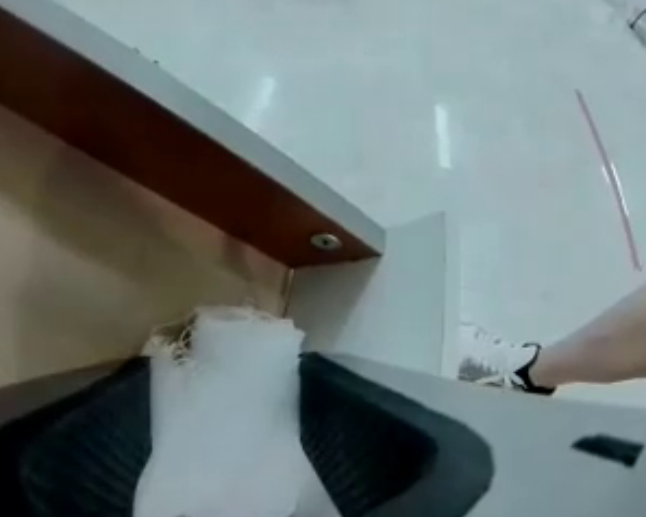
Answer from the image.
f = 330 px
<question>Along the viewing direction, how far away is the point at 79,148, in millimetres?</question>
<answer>95 mm.</answer>
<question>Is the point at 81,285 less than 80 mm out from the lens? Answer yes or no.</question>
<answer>No.</answer>
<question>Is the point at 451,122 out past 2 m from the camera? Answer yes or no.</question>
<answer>No.</answer>
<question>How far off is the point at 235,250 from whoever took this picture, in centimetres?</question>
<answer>15.1 cm.</answer>
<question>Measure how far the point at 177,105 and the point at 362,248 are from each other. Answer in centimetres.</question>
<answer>9.4 cm.</answer>
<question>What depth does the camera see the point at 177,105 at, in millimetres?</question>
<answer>82 mm.</answer>
